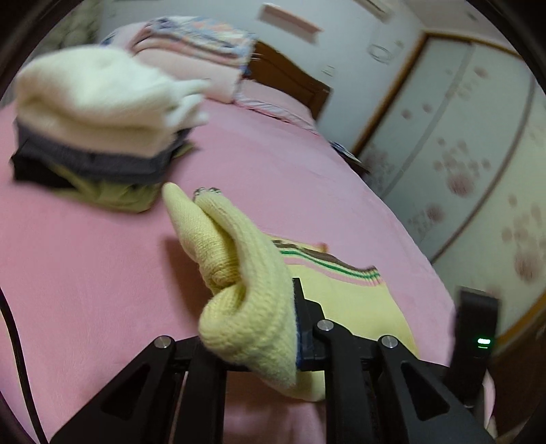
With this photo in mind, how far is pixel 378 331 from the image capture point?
0.202m

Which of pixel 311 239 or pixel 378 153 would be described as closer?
pixel 311 239

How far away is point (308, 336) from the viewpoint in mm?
74

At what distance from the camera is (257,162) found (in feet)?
1.467

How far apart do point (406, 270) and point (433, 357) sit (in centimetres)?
22.3

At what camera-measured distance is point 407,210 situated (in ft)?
4.236

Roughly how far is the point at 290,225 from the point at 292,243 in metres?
0.043

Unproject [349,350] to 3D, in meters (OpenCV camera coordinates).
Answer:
(0.027, 0.041, 0.062)

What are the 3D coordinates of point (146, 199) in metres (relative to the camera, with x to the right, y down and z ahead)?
(-0.143, -0.036, 0.205)

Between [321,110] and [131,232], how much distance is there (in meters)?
1.720

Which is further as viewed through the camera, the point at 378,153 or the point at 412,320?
the point at 378,153

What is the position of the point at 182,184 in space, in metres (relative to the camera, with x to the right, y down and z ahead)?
(-0.123, -0.064, 0.263)

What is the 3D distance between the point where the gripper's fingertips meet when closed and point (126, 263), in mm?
124

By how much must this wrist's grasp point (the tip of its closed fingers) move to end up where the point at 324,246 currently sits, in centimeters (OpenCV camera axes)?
(7.6, -1.3, 17.5)

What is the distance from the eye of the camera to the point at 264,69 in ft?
3.904

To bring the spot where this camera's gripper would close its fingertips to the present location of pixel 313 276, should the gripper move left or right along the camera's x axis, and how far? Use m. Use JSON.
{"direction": "right", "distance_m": 0.046}

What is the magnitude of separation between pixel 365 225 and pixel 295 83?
1.377 metres

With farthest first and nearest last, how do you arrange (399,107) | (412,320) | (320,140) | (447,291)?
1. (399,107)
2. (320,140)
3. (447,291)
4. (412,320)

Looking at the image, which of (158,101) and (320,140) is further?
(320,140)

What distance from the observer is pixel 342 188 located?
24.64 inches

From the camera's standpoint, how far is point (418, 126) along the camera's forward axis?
1.232 metres

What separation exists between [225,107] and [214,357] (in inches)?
39.78

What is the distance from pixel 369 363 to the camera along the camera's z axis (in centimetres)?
6.3

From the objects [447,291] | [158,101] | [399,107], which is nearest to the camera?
[158,101]

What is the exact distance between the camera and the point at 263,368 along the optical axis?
0.061 meters

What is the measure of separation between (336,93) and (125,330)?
1.953 meters

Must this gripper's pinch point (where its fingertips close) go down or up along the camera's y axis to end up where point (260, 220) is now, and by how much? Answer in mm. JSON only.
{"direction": "up", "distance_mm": 50}
